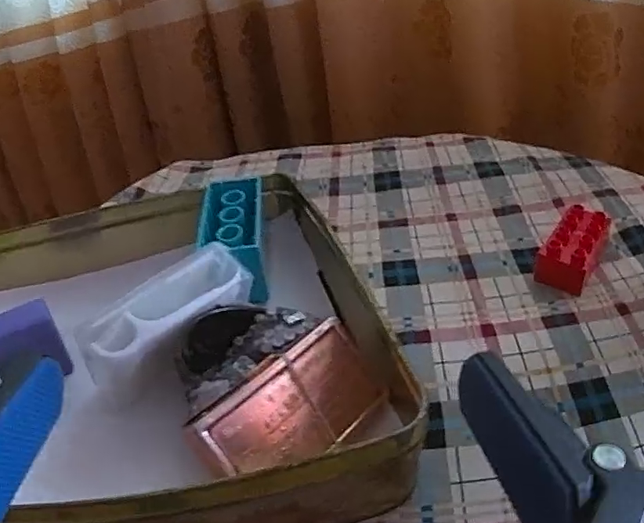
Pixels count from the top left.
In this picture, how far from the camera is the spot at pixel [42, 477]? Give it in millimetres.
Roughly 167 mm.

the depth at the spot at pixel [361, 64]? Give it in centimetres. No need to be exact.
It's roughly 53 cm from the lens.

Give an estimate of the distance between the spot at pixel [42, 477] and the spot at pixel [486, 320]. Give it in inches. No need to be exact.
It's about 9 in.

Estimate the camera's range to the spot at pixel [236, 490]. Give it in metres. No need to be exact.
The depth is 0.13 m.

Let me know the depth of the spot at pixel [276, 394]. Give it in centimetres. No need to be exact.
Looks like 16 cm.

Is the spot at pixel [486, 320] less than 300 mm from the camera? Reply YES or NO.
YES

